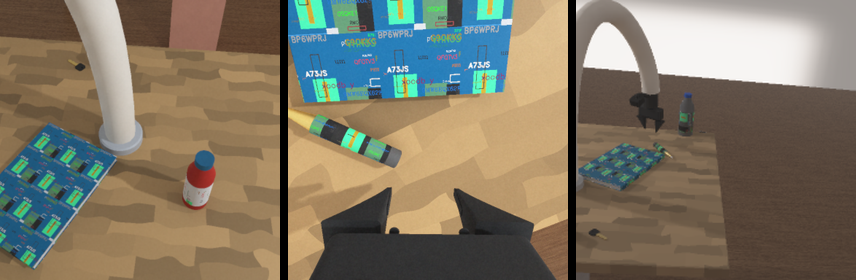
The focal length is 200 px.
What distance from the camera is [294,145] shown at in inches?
7.47

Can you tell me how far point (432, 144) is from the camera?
20.2cm

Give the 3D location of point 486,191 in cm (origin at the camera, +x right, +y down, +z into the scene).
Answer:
(6.5, 5.7, 22.9)

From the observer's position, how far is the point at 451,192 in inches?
8.89

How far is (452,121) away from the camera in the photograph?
195 mm

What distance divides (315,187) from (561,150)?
264 mm

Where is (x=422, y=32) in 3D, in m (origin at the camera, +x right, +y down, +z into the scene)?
(-0.004, -0.082, 0.153)

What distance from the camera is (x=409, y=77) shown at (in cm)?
16.4

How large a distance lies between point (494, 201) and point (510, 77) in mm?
136

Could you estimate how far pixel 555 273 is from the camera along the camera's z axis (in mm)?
1526

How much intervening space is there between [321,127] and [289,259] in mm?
199

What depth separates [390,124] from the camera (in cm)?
19.1

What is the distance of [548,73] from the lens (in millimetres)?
187

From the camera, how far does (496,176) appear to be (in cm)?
22.3

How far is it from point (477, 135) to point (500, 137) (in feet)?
0.079

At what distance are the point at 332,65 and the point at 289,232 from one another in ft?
0.673

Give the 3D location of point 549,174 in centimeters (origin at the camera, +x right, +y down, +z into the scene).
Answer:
(13.2, 3.8, 22.8)
